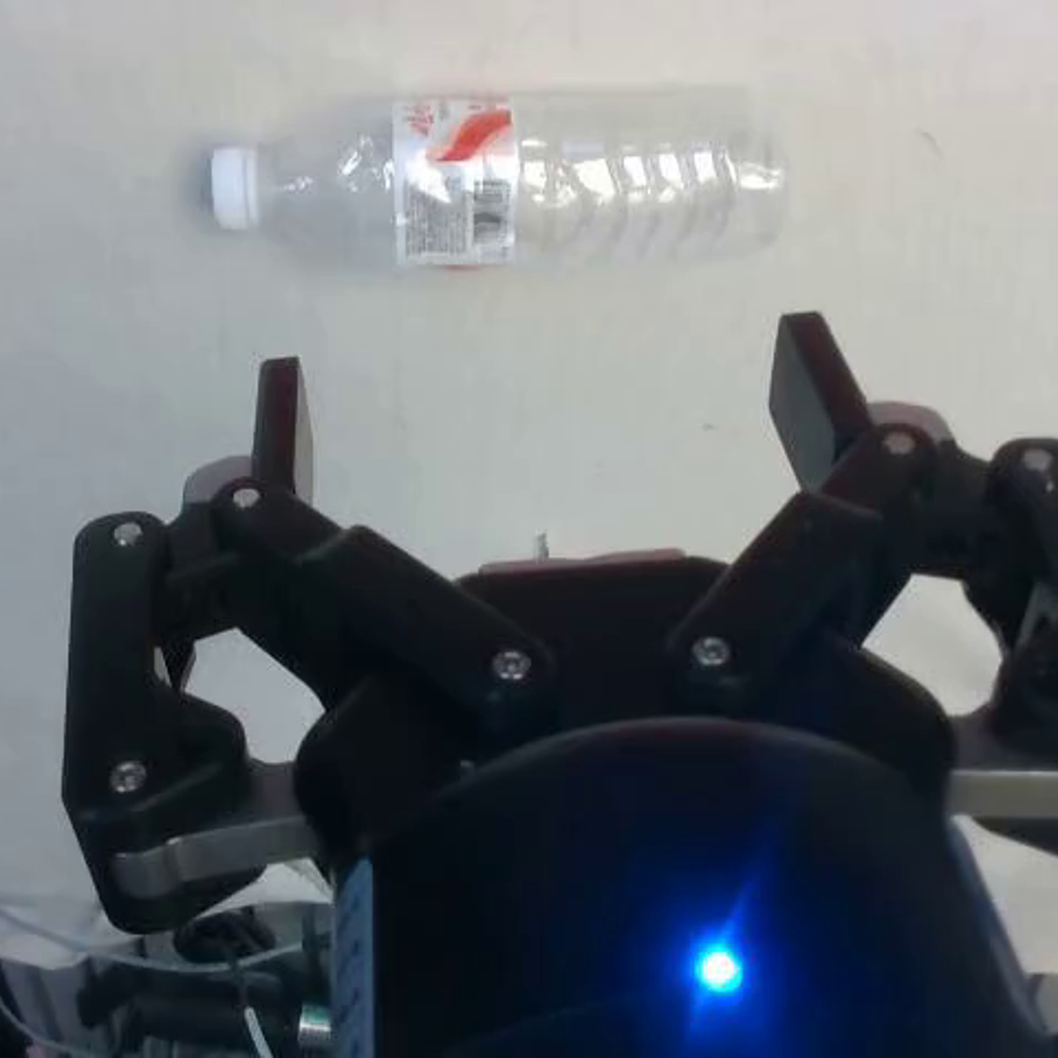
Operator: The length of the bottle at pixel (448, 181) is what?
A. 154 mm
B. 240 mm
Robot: B
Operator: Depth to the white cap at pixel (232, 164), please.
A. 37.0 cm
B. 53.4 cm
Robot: B
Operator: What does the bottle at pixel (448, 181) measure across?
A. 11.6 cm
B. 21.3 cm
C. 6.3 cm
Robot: C
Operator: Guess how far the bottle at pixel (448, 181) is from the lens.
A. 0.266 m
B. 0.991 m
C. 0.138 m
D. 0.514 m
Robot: D
